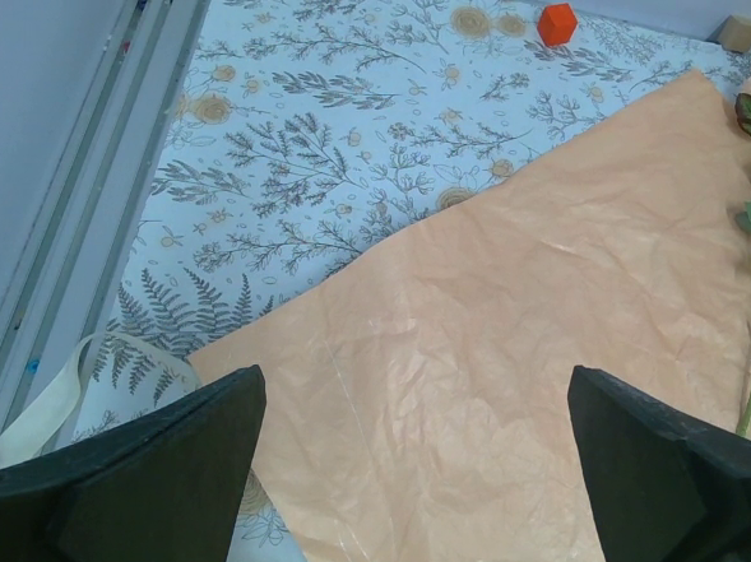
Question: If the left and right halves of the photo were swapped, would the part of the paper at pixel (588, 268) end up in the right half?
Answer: No.

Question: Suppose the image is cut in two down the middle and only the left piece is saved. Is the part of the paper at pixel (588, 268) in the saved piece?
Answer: No.

